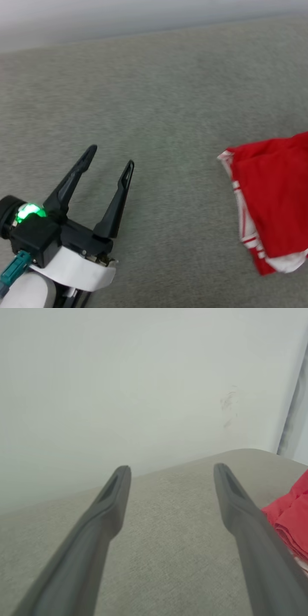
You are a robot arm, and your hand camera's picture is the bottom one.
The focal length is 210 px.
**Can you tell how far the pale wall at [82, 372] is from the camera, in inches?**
18.6 in.

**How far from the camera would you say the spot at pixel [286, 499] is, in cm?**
29.8 cm.

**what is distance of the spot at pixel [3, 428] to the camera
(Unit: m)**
0.440 m.

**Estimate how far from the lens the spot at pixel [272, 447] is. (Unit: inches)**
41.6 in.

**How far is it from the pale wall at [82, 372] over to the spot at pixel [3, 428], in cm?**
19.1 cm.

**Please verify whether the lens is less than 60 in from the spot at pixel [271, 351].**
Yes.

